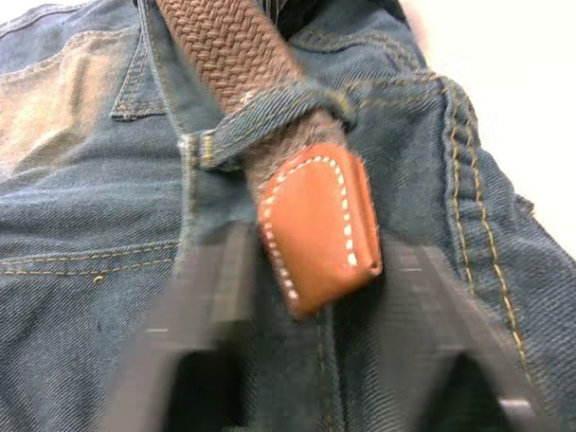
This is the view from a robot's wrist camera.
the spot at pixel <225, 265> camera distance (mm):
69
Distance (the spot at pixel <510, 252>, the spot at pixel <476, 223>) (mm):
11
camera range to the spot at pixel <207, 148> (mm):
112
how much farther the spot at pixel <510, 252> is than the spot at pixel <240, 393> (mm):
31
